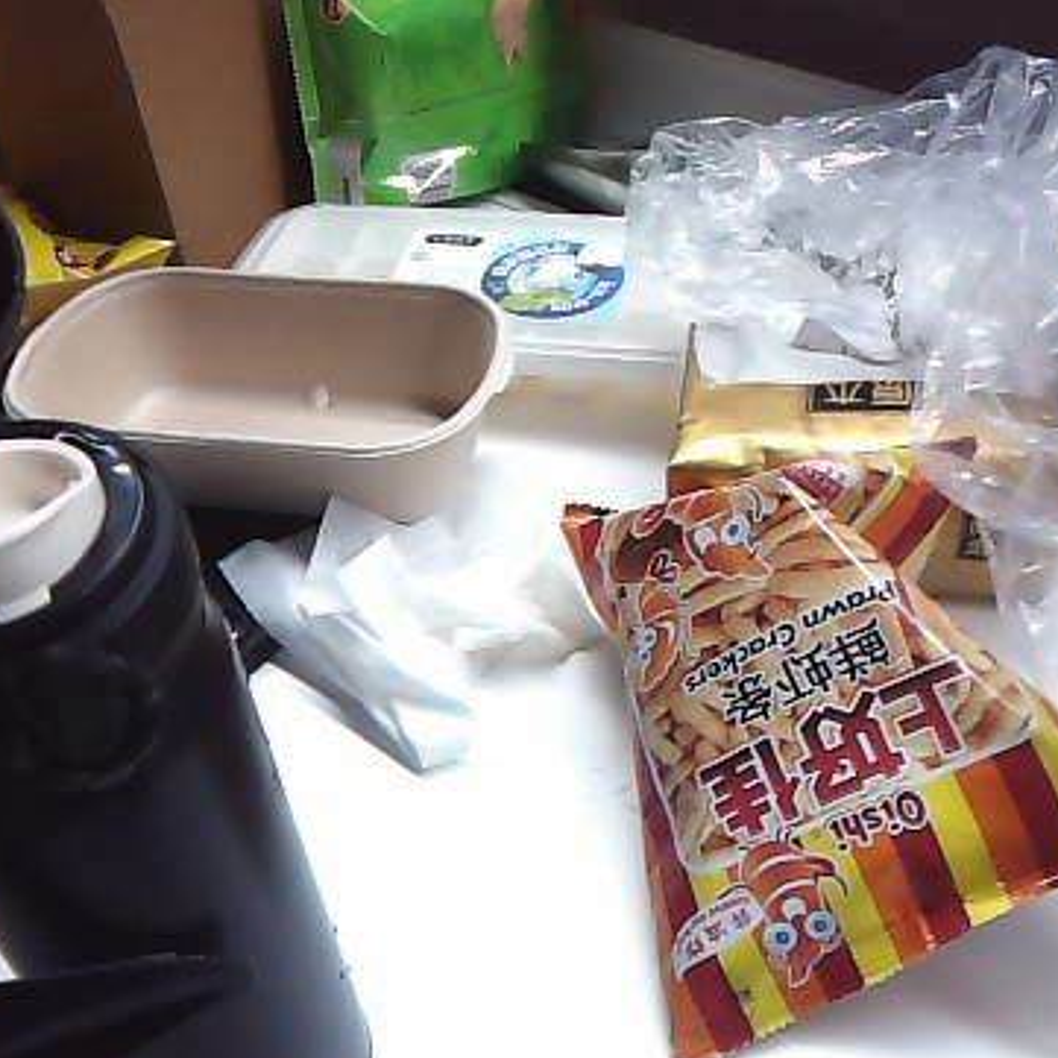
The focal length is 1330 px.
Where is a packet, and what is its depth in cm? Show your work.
Pixel: (857, 789)
Endpoints: (722, 488), (937, 947)
Span in pixels = √((937 − 722)² + (947 − 488)²) = 507 px
Real span ≈ 14.5 cm
Depth = focal length × real span ÷ span in pixels = 1330 × 14.5 ÷ 507 = 38.0 cm
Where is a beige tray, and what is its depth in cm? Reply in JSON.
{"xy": [276, 394], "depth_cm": 57.2}
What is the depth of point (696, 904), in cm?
36.6
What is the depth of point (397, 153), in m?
0.648
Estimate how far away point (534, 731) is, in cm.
44.7
